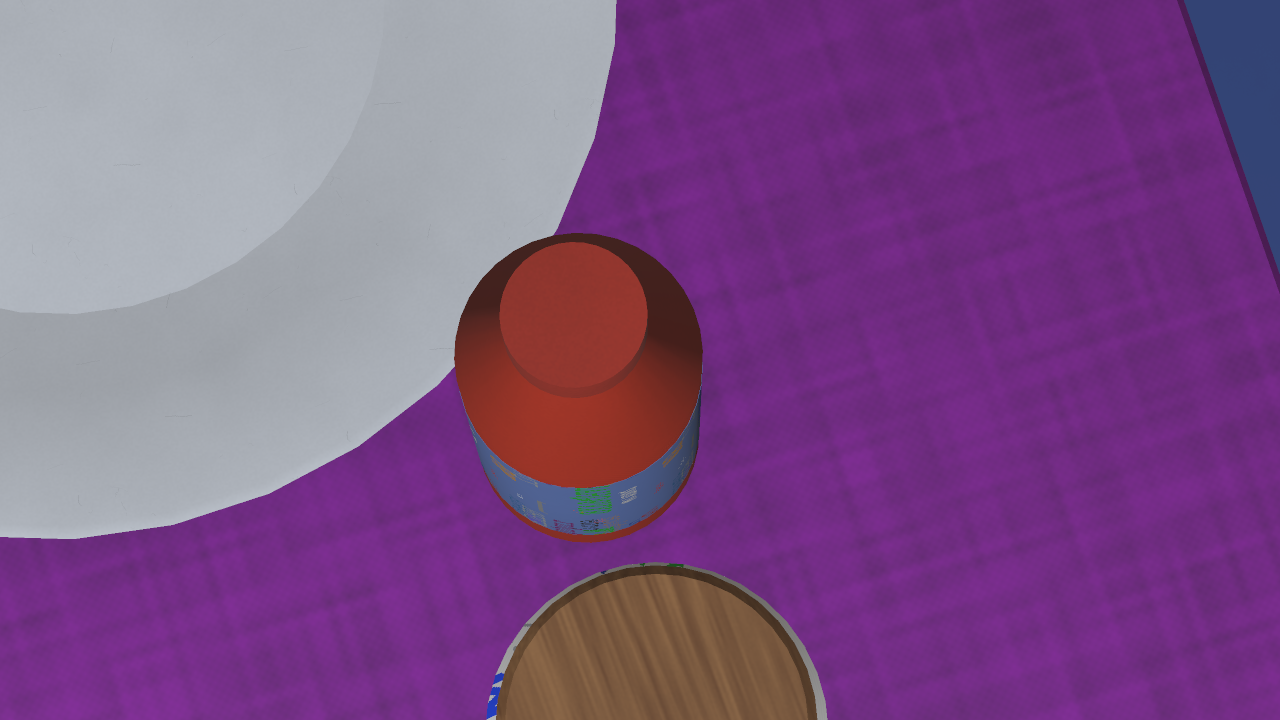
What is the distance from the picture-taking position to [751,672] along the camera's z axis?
86.4 cm

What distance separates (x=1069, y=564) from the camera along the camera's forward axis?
1009mm

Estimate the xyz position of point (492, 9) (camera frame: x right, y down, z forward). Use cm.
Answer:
(-3.5, -8.4, 102.0)

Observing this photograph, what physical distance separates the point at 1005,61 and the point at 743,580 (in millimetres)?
142

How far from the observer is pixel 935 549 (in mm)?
1010

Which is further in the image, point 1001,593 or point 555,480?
point 1001,593

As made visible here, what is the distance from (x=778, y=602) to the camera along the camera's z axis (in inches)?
39.69

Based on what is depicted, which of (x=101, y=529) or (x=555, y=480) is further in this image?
(x=101, y=529)

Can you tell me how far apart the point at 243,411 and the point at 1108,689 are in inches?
8.44

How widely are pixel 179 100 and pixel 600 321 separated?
203 mm

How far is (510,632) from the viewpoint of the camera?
1007 mm

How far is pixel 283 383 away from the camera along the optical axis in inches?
39.46

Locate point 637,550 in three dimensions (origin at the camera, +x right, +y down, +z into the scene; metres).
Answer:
(-0.001, 0.045, 1.010)

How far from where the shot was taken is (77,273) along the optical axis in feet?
3.341

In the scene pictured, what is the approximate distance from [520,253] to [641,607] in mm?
87

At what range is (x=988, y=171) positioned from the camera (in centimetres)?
102.5

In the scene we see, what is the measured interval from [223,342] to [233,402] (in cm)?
1.7

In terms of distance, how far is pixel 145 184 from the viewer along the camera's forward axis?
1022 mm

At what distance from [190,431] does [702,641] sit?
0.604 feet

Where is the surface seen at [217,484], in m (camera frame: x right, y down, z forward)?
(-0.099, 0.029, 0.992)
